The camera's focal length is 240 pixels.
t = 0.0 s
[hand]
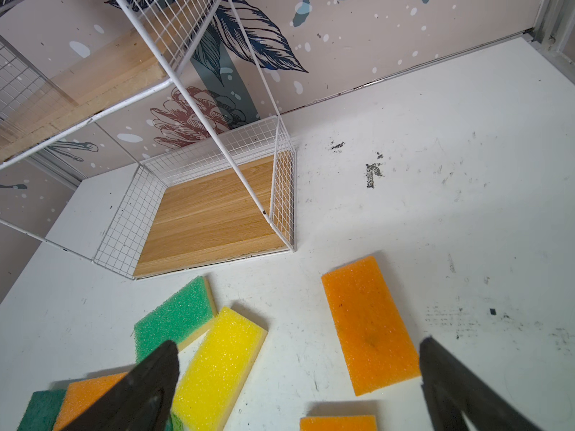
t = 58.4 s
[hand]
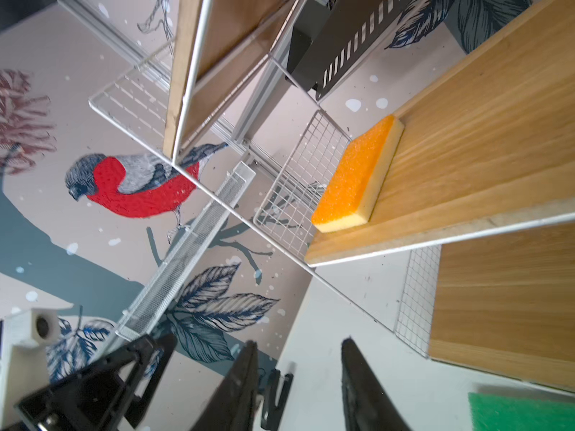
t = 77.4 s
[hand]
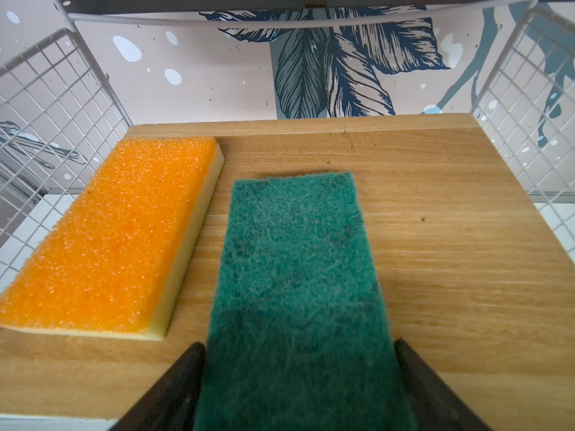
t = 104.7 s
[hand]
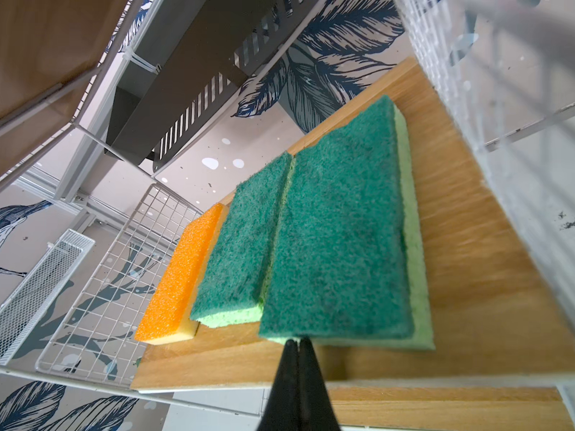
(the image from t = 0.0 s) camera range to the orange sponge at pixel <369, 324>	0.249 m
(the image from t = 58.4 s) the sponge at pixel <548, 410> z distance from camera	0.213 m
